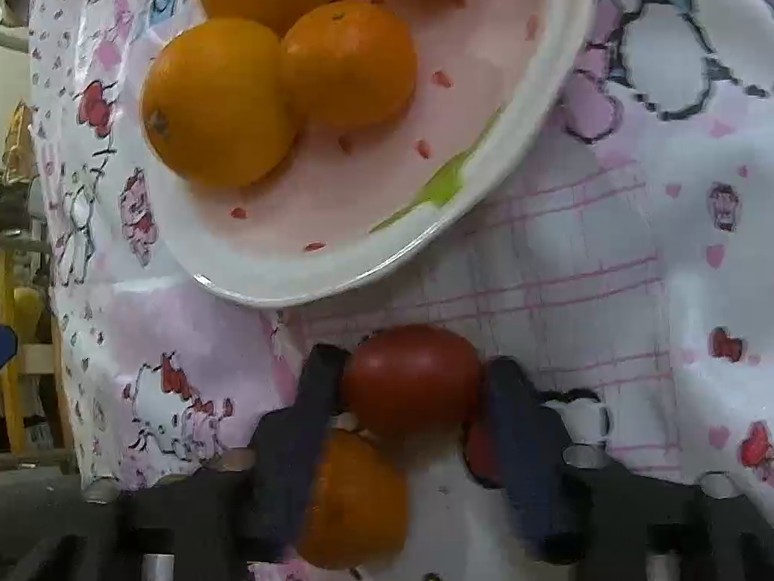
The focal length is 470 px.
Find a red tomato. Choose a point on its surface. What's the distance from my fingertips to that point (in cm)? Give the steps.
Where the fingertips would meet: at (414, 382), depth ≈ 12.9 cm
Red tomato: at (411, 378), depth ≈ 11.2 cm
Forward = object depth − fingertip depth = 11.2 − 12.9 = -1.7 cm
Right of the fingertips ≈ -0.1 cm
Down from the fingertips ≈ -0.6 cm
Distance = √(forward² + right² + down²) = √((-1.7)² + (-0.1)² + (-0.6)²) = 1.8 cm
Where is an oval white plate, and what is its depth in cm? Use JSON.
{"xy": [568, 1], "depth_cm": 9.6}
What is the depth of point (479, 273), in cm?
12.4
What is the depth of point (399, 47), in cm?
12.6
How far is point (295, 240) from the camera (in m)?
0.15
